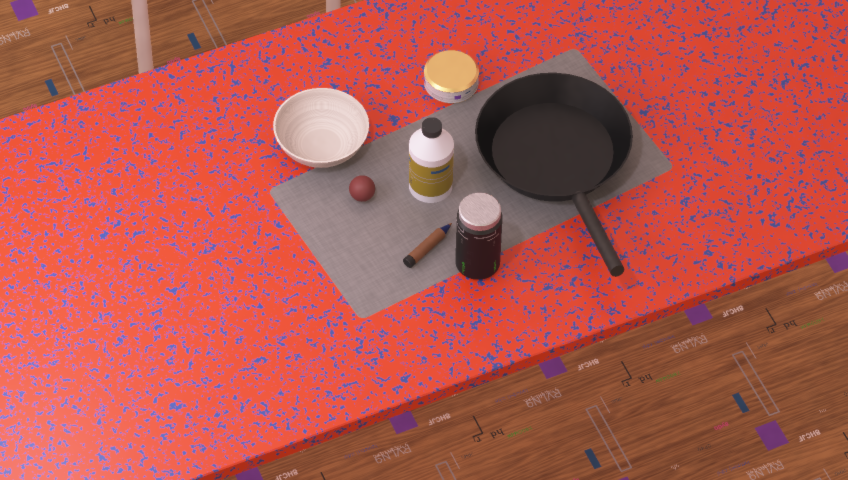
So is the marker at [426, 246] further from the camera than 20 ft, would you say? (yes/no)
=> no
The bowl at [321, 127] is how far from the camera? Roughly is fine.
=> 15 ft, roughly.
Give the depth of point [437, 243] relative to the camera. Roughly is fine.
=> It's 15 ft away.
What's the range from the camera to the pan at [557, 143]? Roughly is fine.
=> Roughly 15 ft from the viewpoint.
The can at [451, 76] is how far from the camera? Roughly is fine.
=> The can at [451, 76] sits about 15 ft away.
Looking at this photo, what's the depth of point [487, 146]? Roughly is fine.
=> It's roughly 15 ft from the lens.
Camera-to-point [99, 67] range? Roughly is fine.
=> I'd estimate 19 ft.
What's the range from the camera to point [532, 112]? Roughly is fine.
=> Depth: 15 ft.
